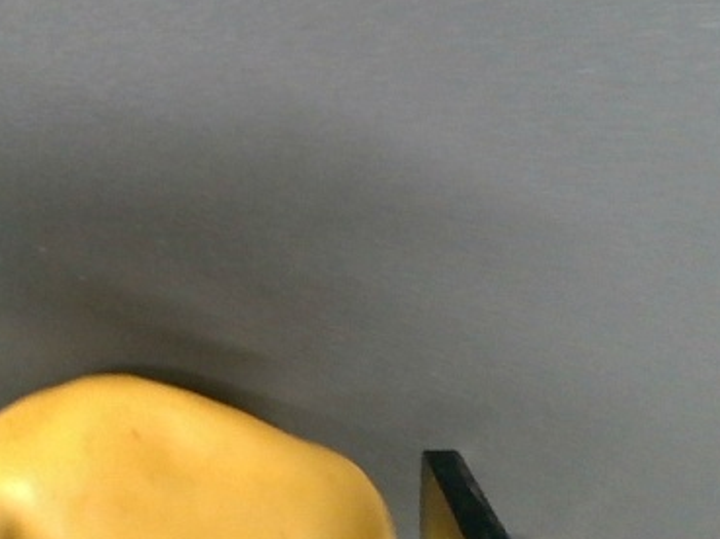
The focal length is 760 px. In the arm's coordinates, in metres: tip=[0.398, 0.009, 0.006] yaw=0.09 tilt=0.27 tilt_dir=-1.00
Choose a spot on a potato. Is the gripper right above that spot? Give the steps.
Potato: pixel (182, 530)
Where the gripper would land: (206, 503)
Gap right in the picture ≈ -0.006 m
Gap up in the picture ≈ 0.016 m, after correcting for the viewing angle (in raw pixels, the point is below the landing spot)
Picture right, in the arm's axes = (cos(yaw), sin(yaw)) = (cos(0.09), sin(0.09)) = (0.996, 0.090)
Picture up, in the arm's axes = (-sin(yaw), cos(yaw)) = (-0.090, 0.996)
Move = gap right × picture right + gap up × picture up = -0.006 × (0.996, 0.090) + 0.016 × (-0.090, 0.996) = (-0.007, 0.015) m
Goal = tip + move = (0.398, 0.009) + (-0.007, 0.015) = (0.391, 0.024) m
Length of the move = √((-0.007)² + 0.015²) = 0.017 m
Lined up (within 0.02 m)? 0.017 < 0.02, so yes
